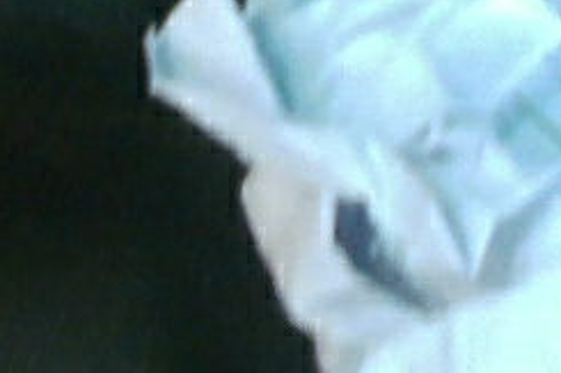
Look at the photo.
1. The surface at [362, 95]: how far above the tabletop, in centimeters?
It's 4.2 cm up.
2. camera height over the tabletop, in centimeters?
It's 16.7 cm up.
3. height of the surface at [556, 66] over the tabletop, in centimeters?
It's 4.4 cm up.
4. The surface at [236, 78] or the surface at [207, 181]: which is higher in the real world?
It's the surface at [236, 78].
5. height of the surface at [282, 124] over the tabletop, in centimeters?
Its height is 4.1 cm.
